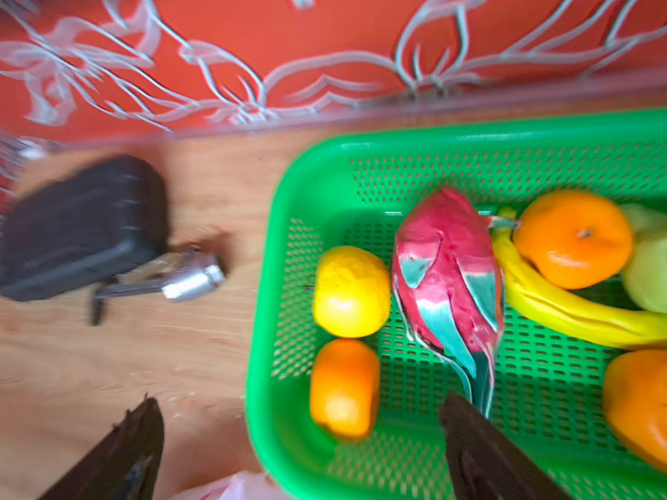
tool tip to the green basket at (268, 301): 17.3 cm.
the yellow banana at (584, 317) left-right offset: Right: 21.2 cm.
axial distance tip to the yellow banana at (584, 317): 12.8 cm.
measured fingertip distance to the dragon fruit at (443, 273): 17.4 cm.
